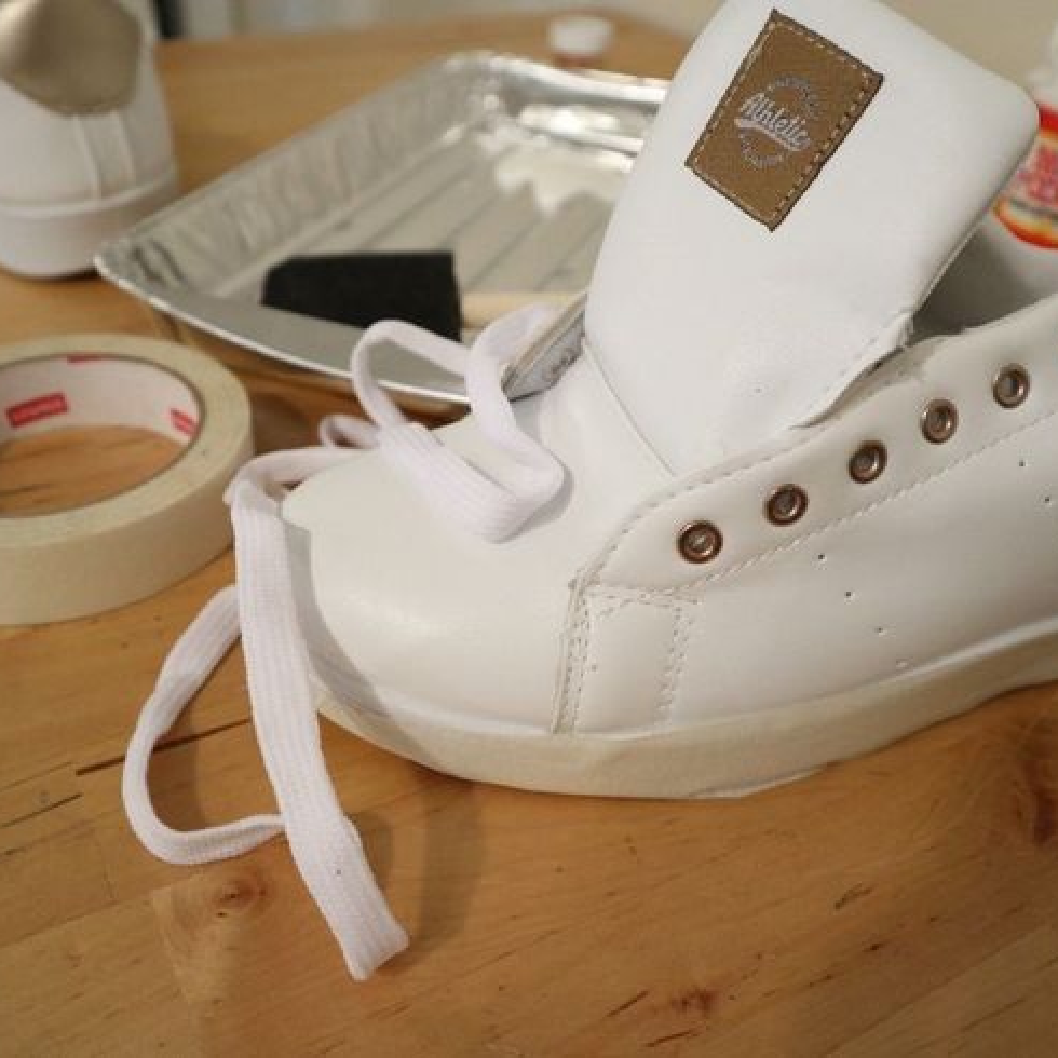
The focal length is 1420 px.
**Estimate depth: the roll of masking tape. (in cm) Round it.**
41 centimetres

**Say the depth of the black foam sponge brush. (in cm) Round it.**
52 centimetres

